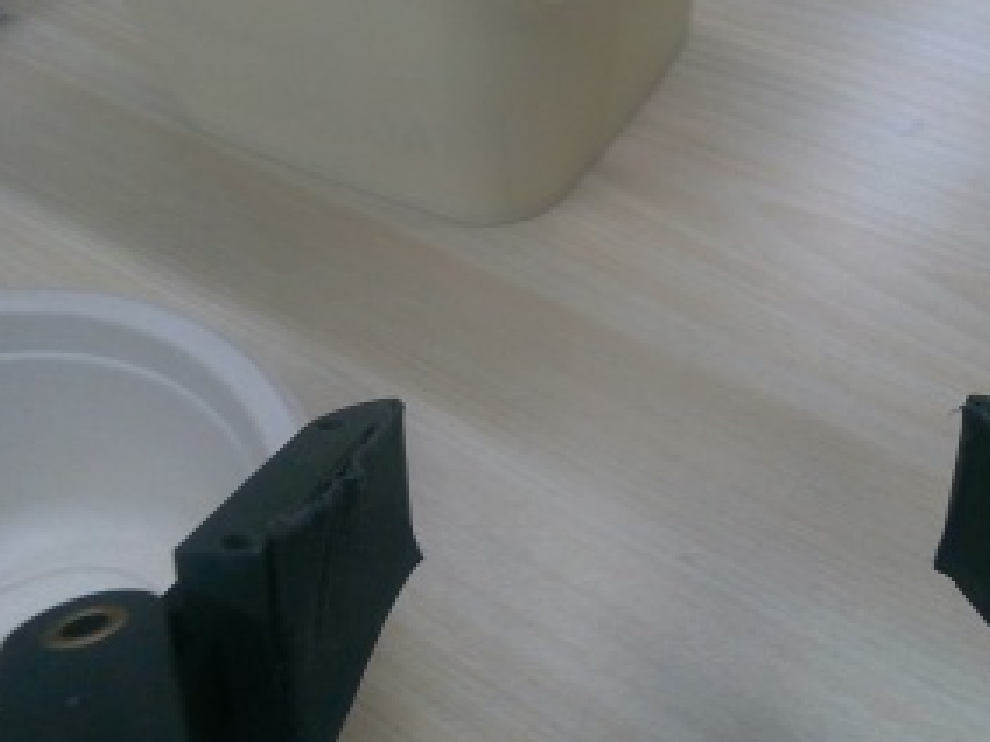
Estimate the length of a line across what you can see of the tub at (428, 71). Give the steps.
Physical size: about 14.8 cm
Edges: (176, 94), (648, 94)
Size in the image = 648 - 176 = 472 px
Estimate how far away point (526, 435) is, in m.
0.181
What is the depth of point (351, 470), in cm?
7.9
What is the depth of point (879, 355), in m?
0.197
